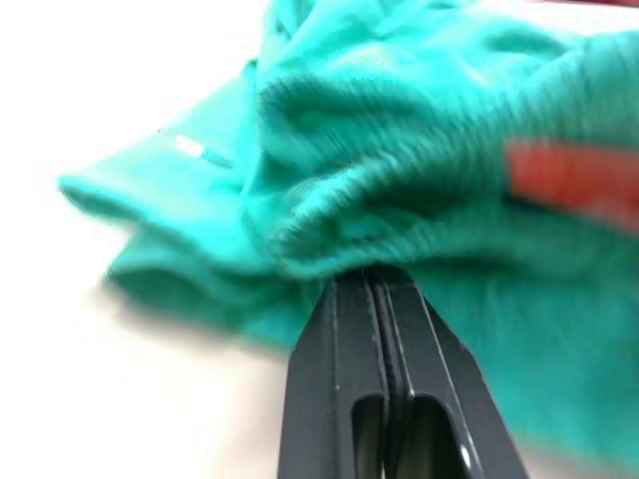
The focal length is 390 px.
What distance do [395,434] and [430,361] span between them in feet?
0.04

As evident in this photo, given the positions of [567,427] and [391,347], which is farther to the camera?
[567,427]

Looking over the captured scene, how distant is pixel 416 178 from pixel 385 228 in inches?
0.47

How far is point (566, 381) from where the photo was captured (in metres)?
0.09

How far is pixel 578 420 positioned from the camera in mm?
87

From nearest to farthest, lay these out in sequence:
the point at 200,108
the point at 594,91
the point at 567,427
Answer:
the point at 594,91 < the point at 567,427 < the point at 200,108

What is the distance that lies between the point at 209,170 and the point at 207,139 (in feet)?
0.07

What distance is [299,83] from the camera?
80 millimetres

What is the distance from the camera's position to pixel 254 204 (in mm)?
99

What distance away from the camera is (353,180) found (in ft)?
0.24

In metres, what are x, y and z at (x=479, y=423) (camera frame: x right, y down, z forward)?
(0.022, 0.026, 0.054)

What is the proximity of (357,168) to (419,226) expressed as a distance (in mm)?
17

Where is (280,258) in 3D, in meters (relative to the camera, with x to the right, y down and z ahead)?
(-0.008, 0.004, 0.081)

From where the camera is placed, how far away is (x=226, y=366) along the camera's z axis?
106 millimetres

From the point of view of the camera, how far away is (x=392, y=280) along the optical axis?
2.85 inches

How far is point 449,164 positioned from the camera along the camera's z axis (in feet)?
0.22

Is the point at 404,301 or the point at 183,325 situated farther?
the point at 183,325

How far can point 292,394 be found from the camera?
2.27 inches

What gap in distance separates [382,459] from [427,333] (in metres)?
0.02

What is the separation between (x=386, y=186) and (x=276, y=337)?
0.05m

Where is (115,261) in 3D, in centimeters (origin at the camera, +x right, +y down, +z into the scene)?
(-5.9, 0.7, 11.2)

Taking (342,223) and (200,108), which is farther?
(200,108)

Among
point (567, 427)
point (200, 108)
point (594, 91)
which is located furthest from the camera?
point (200, 108)
